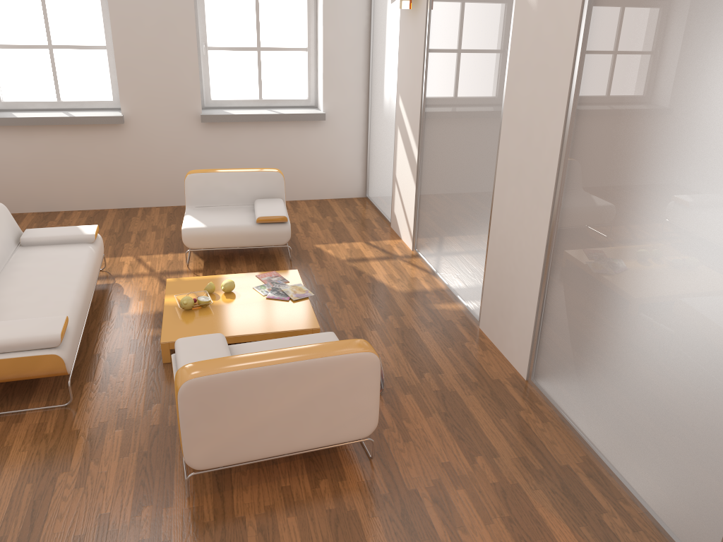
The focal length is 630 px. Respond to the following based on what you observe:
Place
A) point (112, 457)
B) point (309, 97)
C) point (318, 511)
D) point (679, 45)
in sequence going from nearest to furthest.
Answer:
point (679, 45), point (318, 511), point (112, 457), point (309, 97)

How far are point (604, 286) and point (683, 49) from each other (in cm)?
112

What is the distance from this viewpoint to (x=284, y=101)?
23.4 feet

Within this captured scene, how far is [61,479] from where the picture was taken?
9.69 feet

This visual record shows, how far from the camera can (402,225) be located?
6092 mm

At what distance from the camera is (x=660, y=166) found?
8.53 ft

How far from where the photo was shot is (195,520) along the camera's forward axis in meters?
2.74

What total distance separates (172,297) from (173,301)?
69 mm

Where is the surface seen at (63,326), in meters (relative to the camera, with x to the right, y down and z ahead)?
(-1.65, 0.31, 3.46)

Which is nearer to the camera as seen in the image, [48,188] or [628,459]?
[628,459]

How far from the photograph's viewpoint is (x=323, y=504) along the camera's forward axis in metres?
2.84

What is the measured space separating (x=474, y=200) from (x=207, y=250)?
2.58m

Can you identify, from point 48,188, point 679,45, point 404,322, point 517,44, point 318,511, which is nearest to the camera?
point 679,45

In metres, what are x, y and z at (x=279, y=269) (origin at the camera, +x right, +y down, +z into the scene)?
(-0.70, -0.01, 5.35)

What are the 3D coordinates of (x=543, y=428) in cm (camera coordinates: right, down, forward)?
(99, 85, 341)

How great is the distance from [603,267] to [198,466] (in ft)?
6.89

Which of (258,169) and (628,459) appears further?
(258,169)

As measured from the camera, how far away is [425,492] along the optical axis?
9.63ft

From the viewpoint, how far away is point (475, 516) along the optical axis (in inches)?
110

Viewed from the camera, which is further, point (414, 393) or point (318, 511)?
point (414, 393)

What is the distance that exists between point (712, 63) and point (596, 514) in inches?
76.9

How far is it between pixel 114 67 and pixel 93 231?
2545 millimetres

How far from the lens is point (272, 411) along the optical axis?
9.13 feet
